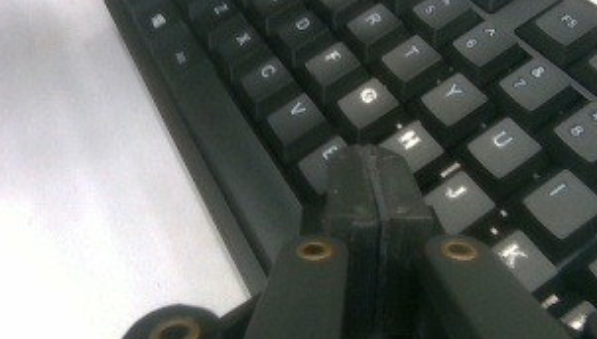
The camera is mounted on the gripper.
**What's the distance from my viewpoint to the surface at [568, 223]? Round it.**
9 cm

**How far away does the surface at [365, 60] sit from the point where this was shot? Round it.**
13 cm

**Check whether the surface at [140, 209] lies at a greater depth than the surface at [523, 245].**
yes

